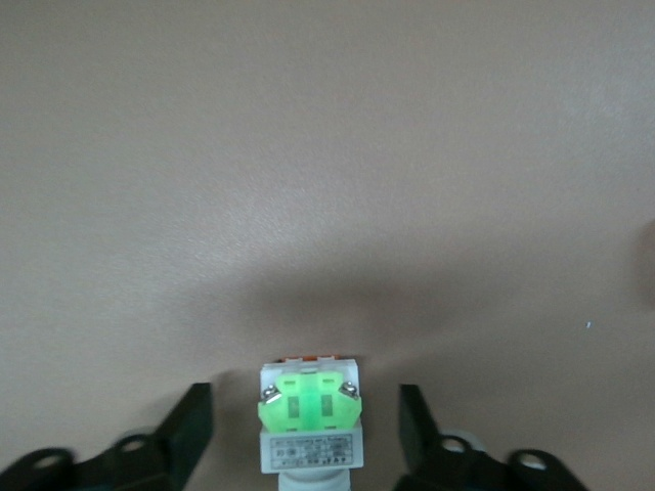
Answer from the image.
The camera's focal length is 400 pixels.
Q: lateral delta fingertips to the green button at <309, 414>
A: Roughly 0.3 cm to the right.
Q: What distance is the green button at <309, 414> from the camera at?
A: The depth is 14.4 cm.
